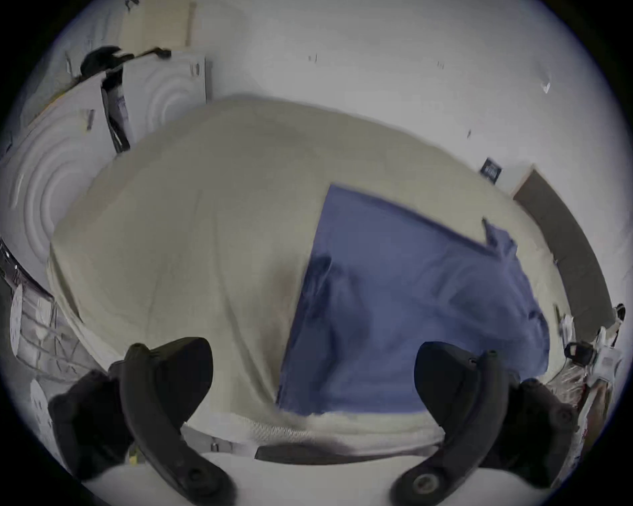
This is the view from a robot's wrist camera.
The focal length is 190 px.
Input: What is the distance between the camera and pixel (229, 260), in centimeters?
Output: 22.3 cm
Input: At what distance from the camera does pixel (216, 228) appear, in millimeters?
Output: 246 mm
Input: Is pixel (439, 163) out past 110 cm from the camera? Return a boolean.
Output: False
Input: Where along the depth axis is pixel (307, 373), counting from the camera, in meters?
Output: 0.166 m
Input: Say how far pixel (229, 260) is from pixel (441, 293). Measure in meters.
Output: 0.310 m
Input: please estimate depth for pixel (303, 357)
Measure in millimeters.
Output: 175 mm
